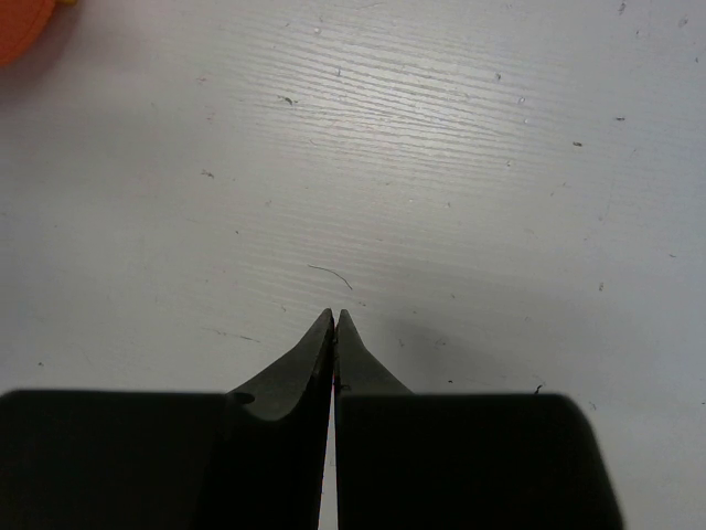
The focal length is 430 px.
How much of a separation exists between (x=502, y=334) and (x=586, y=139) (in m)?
0.107

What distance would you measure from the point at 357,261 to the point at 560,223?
0.108m

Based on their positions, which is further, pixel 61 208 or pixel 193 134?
pixel 61 208

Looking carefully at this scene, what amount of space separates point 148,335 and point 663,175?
30.1 cm

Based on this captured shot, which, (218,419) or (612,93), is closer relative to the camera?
(218,419)

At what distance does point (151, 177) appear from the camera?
0.253 meters

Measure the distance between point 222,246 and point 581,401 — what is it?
0.219 meters

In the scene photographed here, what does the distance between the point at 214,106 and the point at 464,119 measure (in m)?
0.137

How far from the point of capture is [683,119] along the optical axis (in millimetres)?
204

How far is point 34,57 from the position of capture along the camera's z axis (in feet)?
0.829

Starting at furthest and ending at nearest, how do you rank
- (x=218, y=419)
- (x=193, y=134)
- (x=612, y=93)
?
1. (x=193, y=134)
2. (x=612, y=93)
3. (x=218, y=419)

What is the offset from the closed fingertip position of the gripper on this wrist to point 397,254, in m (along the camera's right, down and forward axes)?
(0.031, -0.026, 0.088)

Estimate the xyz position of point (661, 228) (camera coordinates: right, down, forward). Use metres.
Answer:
(0.154, -0.022, 0.213)

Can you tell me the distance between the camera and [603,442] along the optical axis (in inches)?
9.23

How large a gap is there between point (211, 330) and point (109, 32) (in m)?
0.181

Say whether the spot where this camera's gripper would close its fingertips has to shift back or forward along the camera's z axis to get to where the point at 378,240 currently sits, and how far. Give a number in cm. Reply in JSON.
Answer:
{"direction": "forward", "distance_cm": 8.8}

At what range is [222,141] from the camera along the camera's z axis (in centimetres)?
24.3

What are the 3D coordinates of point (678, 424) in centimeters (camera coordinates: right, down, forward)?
(17.3, 8.1, 22.6)

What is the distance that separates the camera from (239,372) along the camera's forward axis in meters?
0.265

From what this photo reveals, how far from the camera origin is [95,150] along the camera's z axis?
0.841ft

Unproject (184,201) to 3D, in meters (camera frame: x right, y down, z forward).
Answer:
(-0.099, -0.041, 0.252)

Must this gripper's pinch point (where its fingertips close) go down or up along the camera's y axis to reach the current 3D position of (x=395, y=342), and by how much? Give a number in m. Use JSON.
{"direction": "down", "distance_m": 0.024}

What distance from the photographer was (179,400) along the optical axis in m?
0.034

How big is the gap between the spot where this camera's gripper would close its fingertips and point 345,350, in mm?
44

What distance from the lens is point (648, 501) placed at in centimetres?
23.6

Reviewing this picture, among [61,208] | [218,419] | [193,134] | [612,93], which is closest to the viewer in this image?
[218,419]
